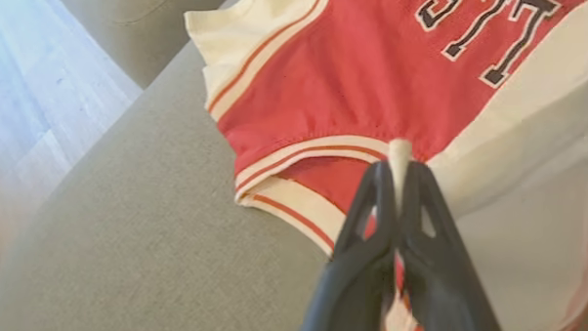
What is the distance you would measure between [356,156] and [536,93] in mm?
147

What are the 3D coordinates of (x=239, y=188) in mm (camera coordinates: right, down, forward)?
(-31, 14, 308)

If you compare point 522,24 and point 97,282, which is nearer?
point 522,24

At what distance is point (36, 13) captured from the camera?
1.687 meters

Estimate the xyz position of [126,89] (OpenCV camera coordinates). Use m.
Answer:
(-0.381, -0.180, 1.203)

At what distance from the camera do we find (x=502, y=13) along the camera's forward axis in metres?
0.258

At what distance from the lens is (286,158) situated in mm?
294

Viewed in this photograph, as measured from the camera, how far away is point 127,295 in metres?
0.337

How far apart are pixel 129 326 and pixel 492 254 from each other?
10.05 inches

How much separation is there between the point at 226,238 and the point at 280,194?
0.046m

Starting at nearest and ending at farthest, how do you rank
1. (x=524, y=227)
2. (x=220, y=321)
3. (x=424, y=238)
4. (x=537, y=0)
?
(x=424, y=238), (x=524, y=227), (x=537, y=0), (x=220, y=321)

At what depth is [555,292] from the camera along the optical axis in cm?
14.9

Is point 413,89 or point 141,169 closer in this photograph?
point 413,89

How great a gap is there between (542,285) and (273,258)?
0.540ft

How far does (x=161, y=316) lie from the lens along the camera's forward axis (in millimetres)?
313

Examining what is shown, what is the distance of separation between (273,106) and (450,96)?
0.397 ft

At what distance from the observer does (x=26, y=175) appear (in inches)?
49.24

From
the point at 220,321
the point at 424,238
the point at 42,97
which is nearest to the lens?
the point at 424,238

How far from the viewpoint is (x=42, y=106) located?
4.488 ft

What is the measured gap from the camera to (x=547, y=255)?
0.144 meters

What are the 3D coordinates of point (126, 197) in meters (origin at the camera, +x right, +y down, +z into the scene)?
(-0.120, 0.023, 0.385)

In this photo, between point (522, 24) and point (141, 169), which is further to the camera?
point (141, 169)

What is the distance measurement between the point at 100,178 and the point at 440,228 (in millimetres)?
385
